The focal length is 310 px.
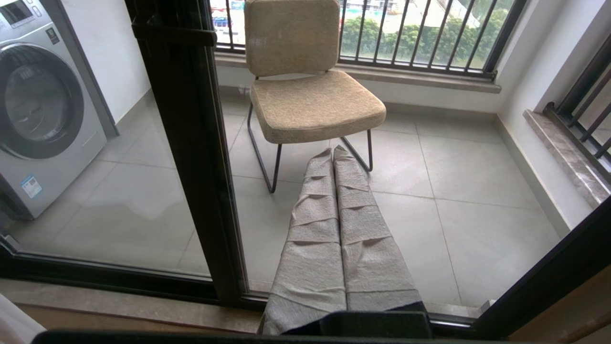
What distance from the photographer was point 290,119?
138.1 centimetres

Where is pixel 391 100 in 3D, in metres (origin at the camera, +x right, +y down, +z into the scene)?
(0.608, -0.535, 2.137)

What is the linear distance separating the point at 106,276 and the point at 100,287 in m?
0.08

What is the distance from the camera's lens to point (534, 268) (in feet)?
2.71

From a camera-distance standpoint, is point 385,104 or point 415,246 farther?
point 385,104

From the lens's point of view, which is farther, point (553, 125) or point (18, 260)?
point (553, 125)

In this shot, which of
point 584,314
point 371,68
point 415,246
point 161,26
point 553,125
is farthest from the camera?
point 371,68

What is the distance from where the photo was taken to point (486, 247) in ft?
4.56

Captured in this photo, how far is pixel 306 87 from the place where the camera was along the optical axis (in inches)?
64.22

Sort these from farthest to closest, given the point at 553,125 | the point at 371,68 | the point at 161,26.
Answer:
the point at 371,68 → the point at 553,125 → the point at 161,26

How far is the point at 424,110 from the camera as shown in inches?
84.80

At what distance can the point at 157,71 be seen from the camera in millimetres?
496

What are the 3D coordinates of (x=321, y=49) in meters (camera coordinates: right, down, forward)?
(0.093, -0.708, 1.690)

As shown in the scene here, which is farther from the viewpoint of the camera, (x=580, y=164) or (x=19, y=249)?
(x=580, y=164)

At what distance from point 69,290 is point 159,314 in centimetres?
37.6

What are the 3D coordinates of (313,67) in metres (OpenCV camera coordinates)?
(0.047, -0.625, 1.737)

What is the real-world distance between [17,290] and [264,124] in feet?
3.71

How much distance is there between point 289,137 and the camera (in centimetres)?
134.9

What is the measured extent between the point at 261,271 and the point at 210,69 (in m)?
0.95

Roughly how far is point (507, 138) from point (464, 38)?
2.295ft

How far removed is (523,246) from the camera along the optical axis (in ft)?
4.60

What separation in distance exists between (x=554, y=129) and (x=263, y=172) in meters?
1.62

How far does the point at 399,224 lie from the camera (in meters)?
1.46
